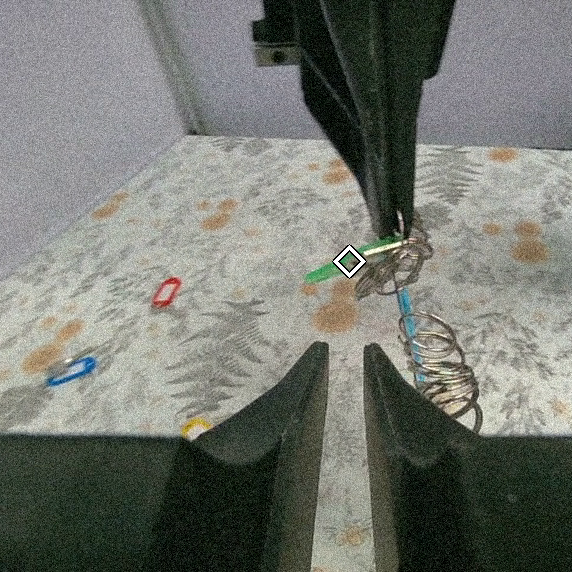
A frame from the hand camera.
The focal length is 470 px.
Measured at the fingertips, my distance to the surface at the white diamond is 3.5 cm.
